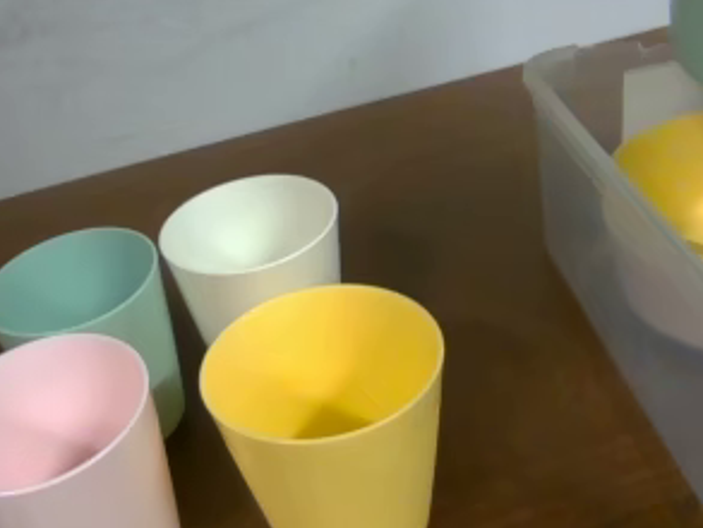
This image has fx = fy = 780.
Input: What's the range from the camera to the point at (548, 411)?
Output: 33.2cm
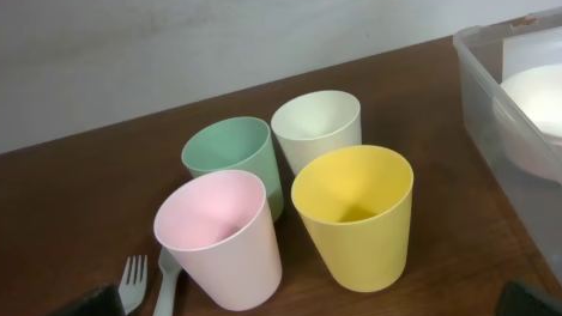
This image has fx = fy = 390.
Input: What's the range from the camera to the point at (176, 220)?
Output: 28.2cm
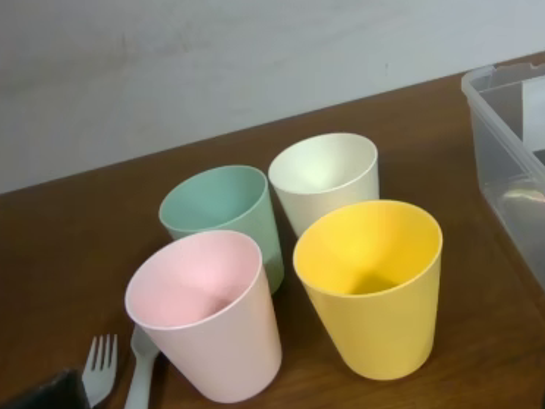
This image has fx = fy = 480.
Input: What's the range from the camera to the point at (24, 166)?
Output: 66.4cm
